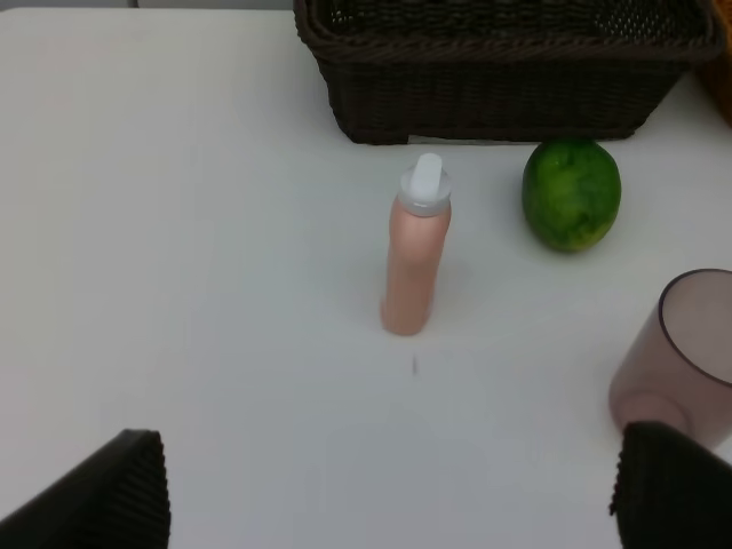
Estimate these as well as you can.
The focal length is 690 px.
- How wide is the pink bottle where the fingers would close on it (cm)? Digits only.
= 2.8
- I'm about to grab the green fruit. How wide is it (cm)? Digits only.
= 6.1
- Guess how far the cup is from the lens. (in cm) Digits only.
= 33.3
